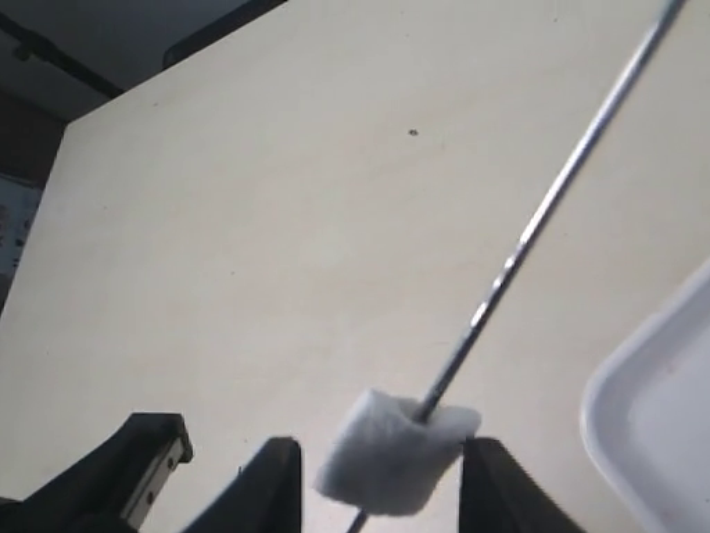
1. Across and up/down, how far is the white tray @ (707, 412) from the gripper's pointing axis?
right: 123 millimeters, down: 57 millimeters
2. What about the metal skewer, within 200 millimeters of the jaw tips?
no
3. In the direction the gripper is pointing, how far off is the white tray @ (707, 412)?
126 millimeters
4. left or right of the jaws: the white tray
right
